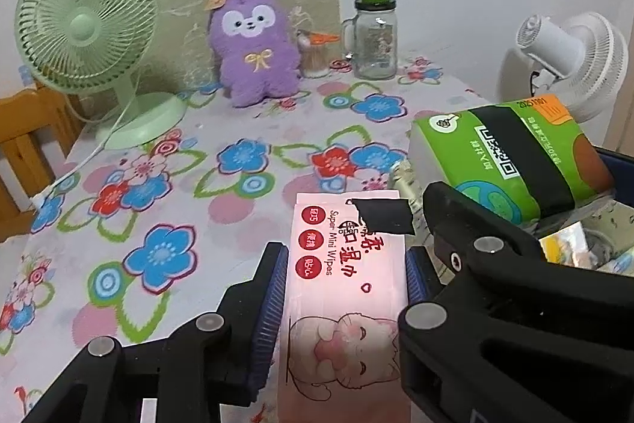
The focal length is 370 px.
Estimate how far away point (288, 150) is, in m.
0.481
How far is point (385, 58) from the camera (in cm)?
63.0
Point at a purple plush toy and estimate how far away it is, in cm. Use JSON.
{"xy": [253, 45], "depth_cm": 57.0}
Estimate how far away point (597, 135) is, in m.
1.182
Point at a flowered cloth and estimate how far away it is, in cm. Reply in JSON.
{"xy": [139, 243], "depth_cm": 35.1}
